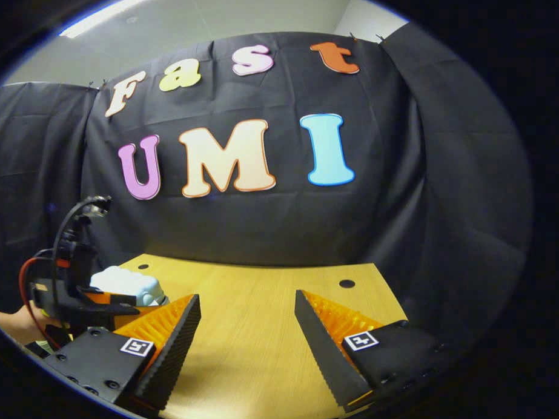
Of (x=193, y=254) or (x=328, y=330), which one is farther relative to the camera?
(x=193, y=254)

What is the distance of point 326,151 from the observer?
67.1 centimetres

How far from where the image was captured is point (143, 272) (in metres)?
0.638

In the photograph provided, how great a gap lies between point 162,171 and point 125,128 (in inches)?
16.17

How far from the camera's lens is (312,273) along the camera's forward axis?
2.288 feet

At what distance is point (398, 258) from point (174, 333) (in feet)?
2.894

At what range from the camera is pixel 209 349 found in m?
0.322

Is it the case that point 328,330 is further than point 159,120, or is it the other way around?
point 159,120

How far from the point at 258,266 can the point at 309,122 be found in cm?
67.3

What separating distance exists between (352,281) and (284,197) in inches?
16.74

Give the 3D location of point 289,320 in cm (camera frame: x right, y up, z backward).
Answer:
(4.0, -33.8, -44.6)

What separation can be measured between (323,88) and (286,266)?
853 millimetres

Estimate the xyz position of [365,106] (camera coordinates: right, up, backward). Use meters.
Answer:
(0.380, 0.475, -0.644)

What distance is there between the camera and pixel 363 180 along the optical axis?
67.5cm

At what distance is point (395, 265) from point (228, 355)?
75.6cm

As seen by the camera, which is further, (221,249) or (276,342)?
(221,249)

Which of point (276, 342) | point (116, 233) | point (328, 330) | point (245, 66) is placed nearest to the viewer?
point (328, 330)

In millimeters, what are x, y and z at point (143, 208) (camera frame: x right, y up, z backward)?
(-613, 7, -723)

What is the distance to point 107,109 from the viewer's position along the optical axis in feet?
2.176

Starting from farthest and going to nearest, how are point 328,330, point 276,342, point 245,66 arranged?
point 245,66, point 276,342, point 328,330

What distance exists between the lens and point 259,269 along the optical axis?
742 mm

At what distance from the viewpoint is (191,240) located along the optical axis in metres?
0.746

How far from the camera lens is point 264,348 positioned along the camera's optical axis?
0.341 metres
